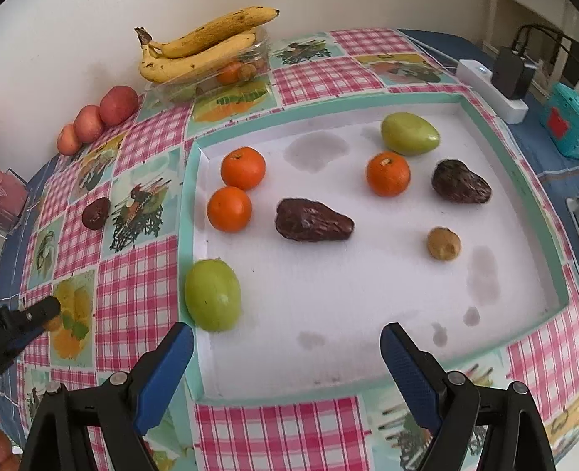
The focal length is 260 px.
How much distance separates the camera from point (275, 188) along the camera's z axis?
0.20 meters

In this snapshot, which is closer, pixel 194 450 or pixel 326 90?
pixel 194 450

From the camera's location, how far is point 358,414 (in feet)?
0.41

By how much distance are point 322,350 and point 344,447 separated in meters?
0.07

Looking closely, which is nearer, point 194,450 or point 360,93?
point 194,450

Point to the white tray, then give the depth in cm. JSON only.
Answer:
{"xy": [328, 336], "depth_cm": 14.9}

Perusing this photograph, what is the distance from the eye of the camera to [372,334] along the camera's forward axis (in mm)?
144

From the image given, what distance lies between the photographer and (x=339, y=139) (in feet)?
0.70

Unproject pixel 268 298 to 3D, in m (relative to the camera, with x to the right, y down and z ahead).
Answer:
(-0.014, 0.042, 0.167)

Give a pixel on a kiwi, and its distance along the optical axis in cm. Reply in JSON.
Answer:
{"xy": [443, 243], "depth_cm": 14.1}

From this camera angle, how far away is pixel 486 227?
0.15m

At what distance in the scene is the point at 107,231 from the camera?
0.23 metres

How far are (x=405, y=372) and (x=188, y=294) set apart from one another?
0.416 feet

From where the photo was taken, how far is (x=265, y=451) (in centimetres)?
12.1

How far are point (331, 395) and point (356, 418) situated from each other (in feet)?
0.10

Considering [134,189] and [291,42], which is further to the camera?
[291,42]

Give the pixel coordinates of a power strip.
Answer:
[492,91]

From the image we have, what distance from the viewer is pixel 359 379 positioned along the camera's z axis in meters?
0.13

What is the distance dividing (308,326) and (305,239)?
0.06 meters

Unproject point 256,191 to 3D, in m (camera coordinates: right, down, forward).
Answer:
(-0.027, -0.036, 0.206)

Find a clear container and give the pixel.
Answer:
[220, 74]
